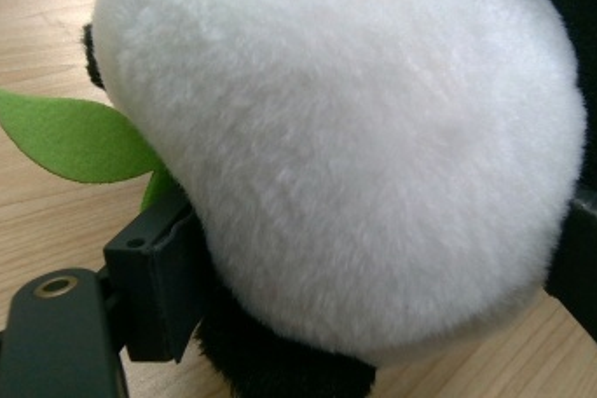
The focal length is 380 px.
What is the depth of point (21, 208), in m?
0.133
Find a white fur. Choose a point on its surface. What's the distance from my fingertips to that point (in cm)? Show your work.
Where the fingertips would meet: pixel (369, 195), depth ≈ 11.2 cm
White fur: pixel (355, 107), depth ≈ 6.7 cm
Forward = object depth - fingertip depth = 6.7 - 11.2 = -4.5 cm
Right of the fingertips ≈ -0.6 cm
Down from the fingertips ≈ -1.6 cm
Total distance = √(forward² + right² + down²) = √((-4.5)² + (-0.6)² + (-1.6)²) = 4.8 cm
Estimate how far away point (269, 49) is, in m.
0.066
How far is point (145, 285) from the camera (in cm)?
6.5
